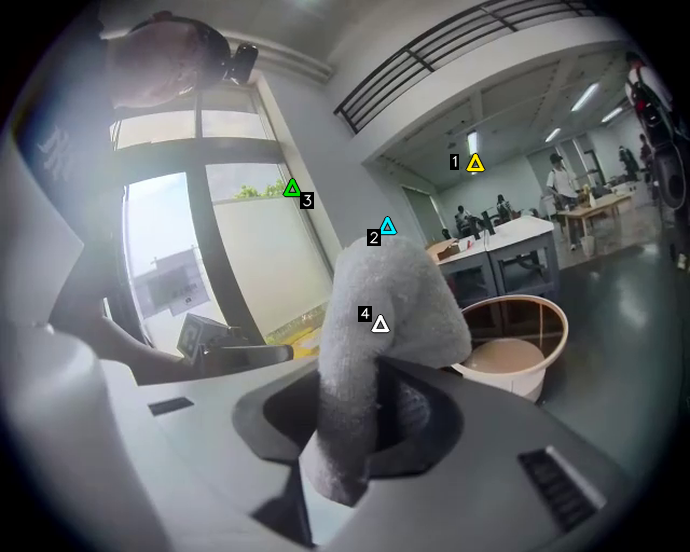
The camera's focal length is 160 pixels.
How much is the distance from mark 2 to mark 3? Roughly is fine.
About 138 cm, straight-line.
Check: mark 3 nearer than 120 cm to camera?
No
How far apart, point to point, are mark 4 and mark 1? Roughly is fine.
617 cm
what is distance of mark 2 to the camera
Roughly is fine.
The camera is 228 cm from mark 2.
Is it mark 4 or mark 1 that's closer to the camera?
Mark 4 is closer.
